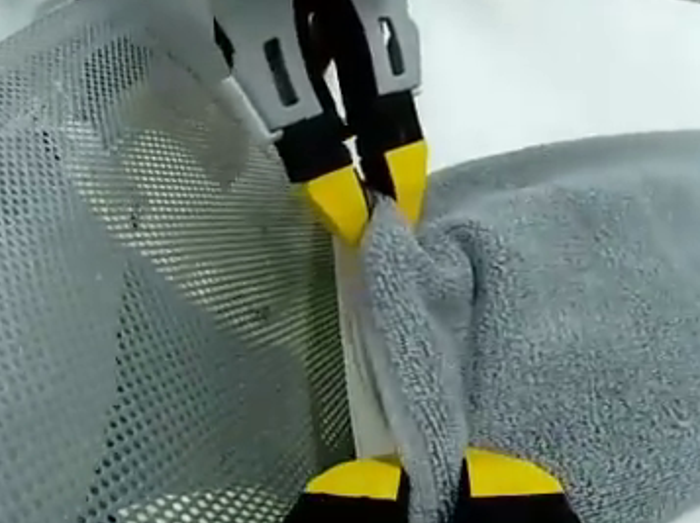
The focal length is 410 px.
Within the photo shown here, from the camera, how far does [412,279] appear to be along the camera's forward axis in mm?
141

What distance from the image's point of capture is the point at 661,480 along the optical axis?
0.09 metres

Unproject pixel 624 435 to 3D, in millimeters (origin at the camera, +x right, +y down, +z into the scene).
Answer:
(88, 58, 106)

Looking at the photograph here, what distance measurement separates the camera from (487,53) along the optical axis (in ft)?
1.14

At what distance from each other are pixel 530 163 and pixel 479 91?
116mm

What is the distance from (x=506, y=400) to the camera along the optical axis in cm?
12.1

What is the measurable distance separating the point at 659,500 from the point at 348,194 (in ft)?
0.52

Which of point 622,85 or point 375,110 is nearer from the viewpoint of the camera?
point 375,110

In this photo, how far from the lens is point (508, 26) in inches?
16.26

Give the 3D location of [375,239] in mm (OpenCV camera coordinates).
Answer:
(9, -8, 151)

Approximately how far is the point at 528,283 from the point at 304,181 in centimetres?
9.5

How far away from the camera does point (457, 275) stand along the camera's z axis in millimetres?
156

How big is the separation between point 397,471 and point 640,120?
29.1 centimetres

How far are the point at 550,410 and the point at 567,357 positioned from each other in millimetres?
22

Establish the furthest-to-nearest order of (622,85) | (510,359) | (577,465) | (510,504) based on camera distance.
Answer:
(622,85) > (510,359) > (577,465) > (510,504)

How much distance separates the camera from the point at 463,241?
0.17 meters

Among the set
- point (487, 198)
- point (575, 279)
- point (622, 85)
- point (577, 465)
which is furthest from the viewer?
point (622, 85)

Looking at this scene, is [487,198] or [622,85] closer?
[487,198]

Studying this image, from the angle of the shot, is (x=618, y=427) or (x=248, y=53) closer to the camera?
(x=618, y=427)

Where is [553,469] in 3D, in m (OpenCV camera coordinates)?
(0.060, 0.064, 0.104)

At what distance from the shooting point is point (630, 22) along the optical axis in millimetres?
424

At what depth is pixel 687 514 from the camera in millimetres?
83

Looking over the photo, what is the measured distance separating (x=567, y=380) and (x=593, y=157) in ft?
0.47
